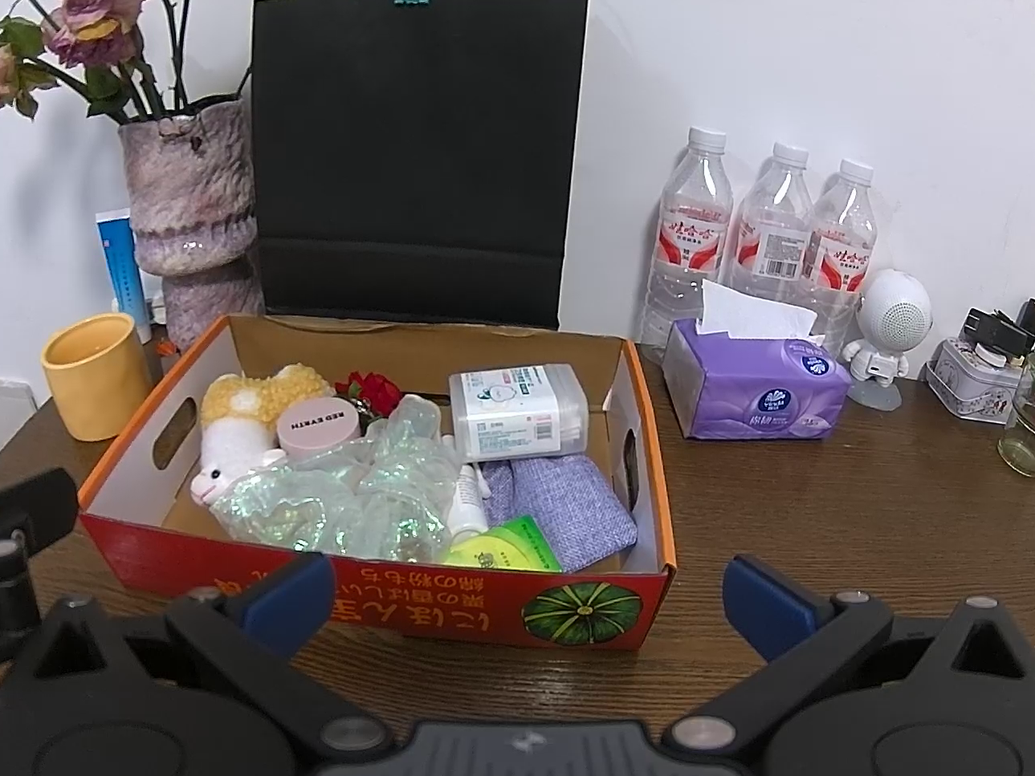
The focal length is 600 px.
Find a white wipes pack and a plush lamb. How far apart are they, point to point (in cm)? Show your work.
White wipes pack: pixel (519, 410), depth ≈ 36.1 cm
Plush lamb: pixel (240, 432), depth ≈ 35.7 cm
Gap across the image ≈ 18.2 cm
Depth gap = 36.1 − 35.7 = 0.4 cm
Total distance = √(gap across the image² + depth gap²) = √(18.2² + 0.4²) = 18.2 cm
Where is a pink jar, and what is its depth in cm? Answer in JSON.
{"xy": [316, 430], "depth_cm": 36.4}
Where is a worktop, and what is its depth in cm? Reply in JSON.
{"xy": [851, 527], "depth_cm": 39.4}
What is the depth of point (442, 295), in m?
0.457
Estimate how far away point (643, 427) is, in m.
0.366
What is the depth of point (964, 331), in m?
0.545
